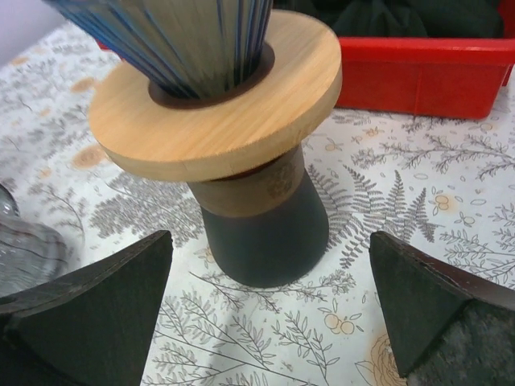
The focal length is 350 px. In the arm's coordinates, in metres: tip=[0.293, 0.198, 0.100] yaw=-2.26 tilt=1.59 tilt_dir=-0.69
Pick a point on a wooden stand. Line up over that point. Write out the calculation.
Wooden stand: pixel (224, 146)
Spot straight below the gripper: (301, 325)
Error right in the picture ≈ -0.008 m
Error up in the picture ≈ 0.013 m
Picture right, in the arm's axes = (cos(yaw), sin(yaw)) = (cos(-2.26), sin(-2.26)) = (-0.636, -0.772)
Picture up, in the arm's axes = (-sin(yaw), cos(yaw)) = (0.772, -0.636)
Move = error right × picture right + error up × picture up = -0.008 × (-0.636, -0.772) + 0.013 × (0.772, -0.636) = (0.015, -0.002) m
Goal = tip + move = (0.293, 0.198) + (0.015, -0.002) = (0.308, 0.196) m
Distance to move = √(0.015² + (-0.002)²) = 0.015 m
Lined up to begin with (within 0.02 m)? 0.015 < 0.02, so yes
